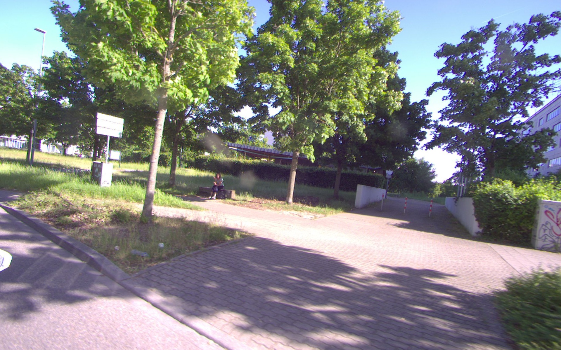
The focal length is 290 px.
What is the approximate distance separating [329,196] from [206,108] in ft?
32.7

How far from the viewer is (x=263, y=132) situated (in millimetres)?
13774

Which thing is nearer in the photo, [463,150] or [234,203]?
[234,203]

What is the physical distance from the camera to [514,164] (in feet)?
52.5

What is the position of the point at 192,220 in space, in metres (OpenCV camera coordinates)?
(-2.26, 0.90, 7.25)

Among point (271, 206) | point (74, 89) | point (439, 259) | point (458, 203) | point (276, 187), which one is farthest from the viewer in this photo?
point (276, 187)

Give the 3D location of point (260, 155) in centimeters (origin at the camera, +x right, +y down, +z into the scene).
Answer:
(-293, -373, 4025)

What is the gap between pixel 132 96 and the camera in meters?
6.80

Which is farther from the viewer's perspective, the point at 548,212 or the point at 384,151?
the point at 384,151

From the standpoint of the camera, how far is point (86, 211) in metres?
6.44

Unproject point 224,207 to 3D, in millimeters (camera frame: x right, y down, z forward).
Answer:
(-2218, 914, 11173)

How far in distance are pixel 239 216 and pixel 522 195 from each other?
378 inches

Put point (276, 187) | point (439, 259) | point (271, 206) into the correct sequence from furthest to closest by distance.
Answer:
1. point (276, 187)
2. point (271, 206)
3. point (439, 259)

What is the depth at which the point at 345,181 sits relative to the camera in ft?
88.5

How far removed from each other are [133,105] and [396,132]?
13.2 meters

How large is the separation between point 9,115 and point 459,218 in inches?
1286

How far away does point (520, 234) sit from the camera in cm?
976

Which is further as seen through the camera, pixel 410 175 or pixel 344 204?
pixel 410 175

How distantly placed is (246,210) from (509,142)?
13761mm

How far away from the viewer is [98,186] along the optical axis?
34.7 ft

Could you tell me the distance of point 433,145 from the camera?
51.5 feet

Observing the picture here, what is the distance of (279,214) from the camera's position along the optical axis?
10.7 m

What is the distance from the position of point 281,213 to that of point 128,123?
26.7 ft
